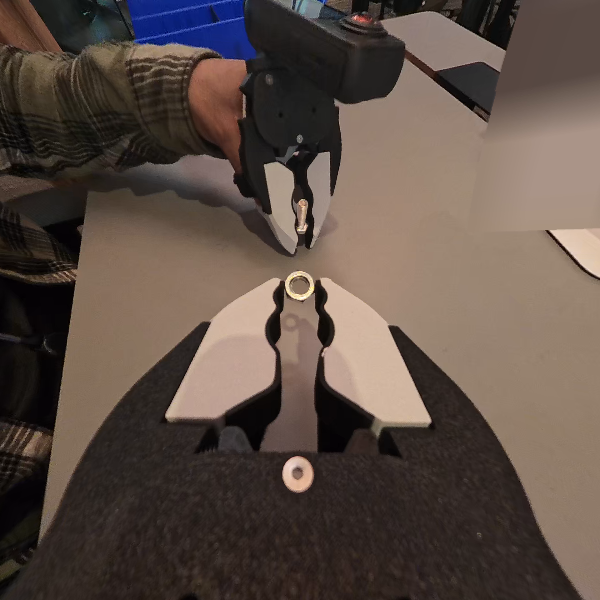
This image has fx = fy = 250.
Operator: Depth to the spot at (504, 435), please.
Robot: Close to 18.8 cm.
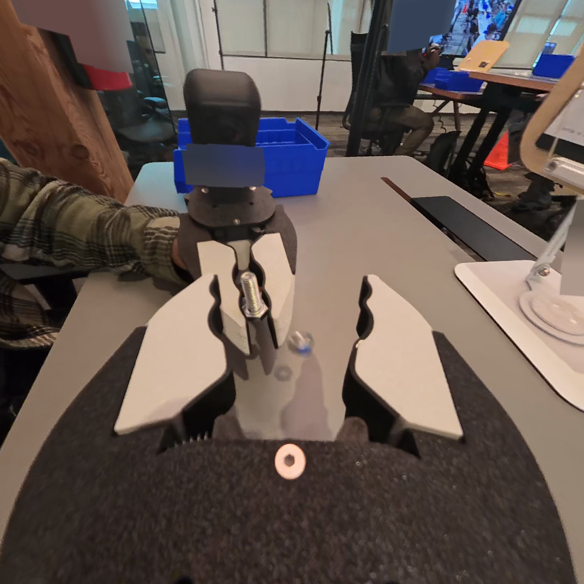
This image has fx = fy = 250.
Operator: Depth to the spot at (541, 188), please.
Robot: Close to 201.4 cm.
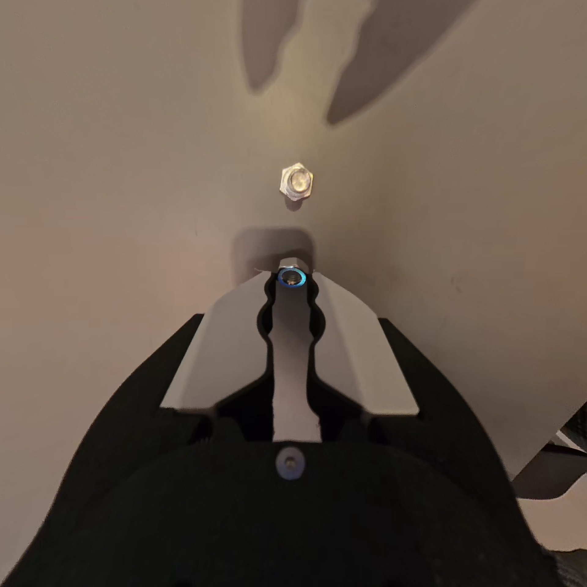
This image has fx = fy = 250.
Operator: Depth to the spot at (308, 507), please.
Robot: Close to 4.4 cm.
